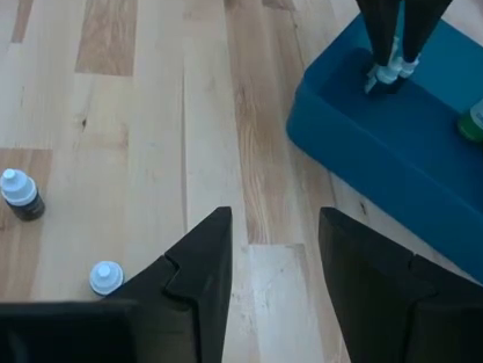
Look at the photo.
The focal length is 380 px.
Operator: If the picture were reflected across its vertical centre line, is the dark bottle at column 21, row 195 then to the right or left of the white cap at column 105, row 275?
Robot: right
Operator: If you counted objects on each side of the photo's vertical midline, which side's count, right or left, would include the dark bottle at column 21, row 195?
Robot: left
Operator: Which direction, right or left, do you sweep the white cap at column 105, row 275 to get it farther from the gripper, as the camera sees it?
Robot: left
